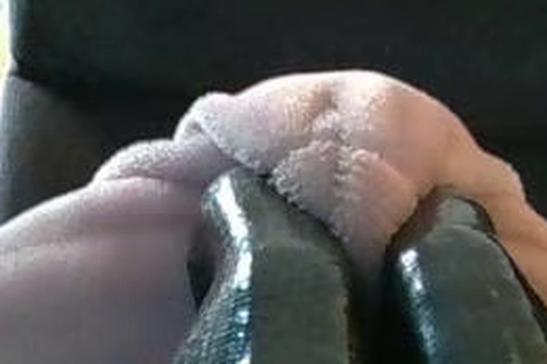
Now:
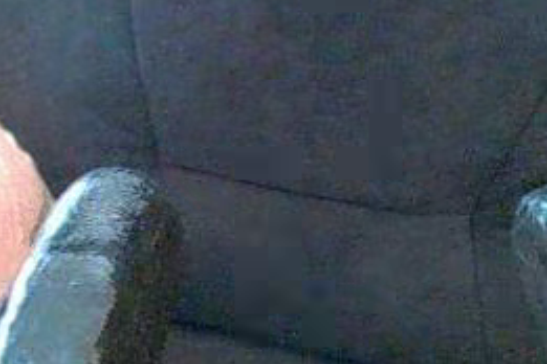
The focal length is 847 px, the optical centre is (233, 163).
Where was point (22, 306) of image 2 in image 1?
on the gripper
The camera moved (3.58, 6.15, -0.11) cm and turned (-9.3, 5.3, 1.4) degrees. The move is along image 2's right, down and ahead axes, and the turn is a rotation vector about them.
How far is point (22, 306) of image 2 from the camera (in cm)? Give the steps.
Same point in image 1: it moves with the camera, so can't triangulate
Estimated depth: about 6.7 cm
